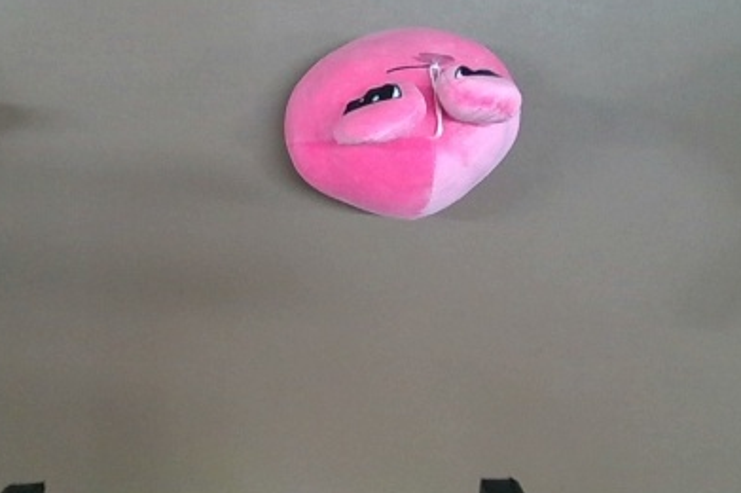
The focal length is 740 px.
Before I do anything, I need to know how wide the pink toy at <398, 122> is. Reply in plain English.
Measured across, the pink toy at <398, 122> comes to 16.5 centimeters.
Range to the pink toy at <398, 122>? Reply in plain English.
The pink toy at <398, 122> has a depth from the camera of 49.6 centimeters.
